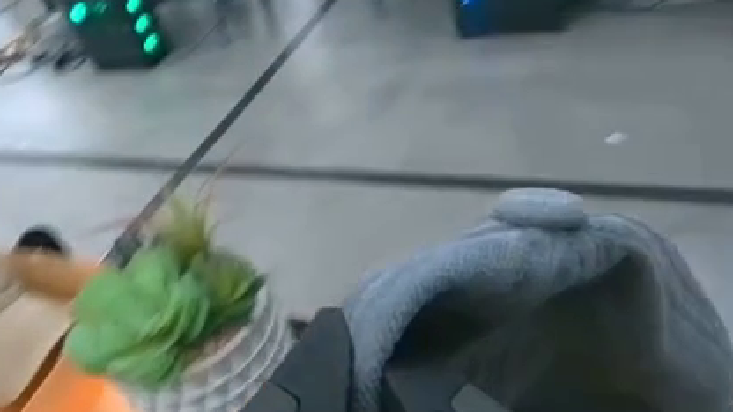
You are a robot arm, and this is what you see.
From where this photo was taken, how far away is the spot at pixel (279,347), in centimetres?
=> 39.3 centimetres
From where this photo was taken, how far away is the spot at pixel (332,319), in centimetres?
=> 9.8 centimetres
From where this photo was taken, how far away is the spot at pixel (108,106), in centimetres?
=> 305.4 centimetres
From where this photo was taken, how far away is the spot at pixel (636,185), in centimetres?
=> 182.0 centimetres
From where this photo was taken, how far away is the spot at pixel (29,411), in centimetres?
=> 41.2 centimetres
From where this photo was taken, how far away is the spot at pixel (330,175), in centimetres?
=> 216.6 centimetres
